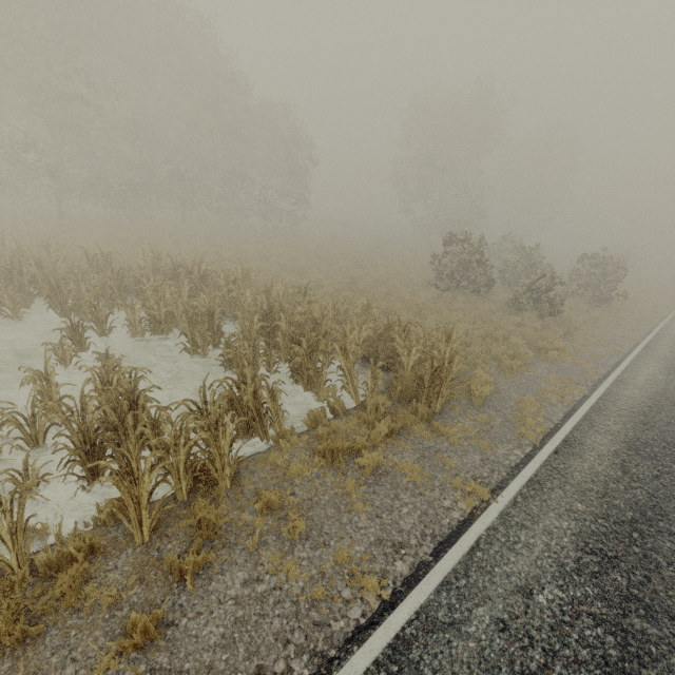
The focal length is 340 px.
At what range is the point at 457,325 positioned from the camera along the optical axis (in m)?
14.3

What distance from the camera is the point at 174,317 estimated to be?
36.8 ft

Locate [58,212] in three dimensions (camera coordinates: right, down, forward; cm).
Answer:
(-2090, -936, 2528)

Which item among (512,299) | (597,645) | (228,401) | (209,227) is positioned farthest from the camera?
(209,227)

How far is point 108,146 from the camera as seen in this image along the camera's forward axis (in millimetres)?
24078

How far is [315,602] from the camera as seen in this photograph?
416 centimetres

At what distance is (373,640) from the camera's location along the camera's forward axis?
148 inches

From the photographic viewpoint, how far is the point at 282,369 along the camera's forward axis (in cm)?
1030

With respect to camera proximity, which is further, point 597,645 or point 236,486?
point 236,486

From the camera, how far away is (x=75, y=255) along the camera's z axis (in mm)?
16234

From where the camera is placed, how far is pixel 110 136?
24.2 meters

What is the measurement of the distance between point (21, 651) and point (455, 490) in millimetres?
5995

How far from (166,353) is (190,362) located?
0.95 m

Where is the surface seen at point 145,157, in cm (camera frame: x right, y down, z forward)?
(-1565, -1462, 2744)

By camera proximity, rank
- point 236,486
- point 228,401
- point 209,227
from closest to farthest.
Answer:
point 236,486 < point 228,401 < point 209,227

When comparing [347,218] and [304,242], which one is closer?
[304,242]

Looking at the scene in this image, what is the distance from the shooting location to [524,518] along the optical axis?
5527 mm

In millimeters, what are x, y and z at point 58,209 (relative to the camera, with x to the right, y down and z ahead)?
(-20793, -9552, 25156)

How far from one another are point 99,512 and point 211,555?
1.76 meters

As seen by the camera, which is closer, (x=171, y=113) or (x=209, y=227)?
(x=171, y=113)
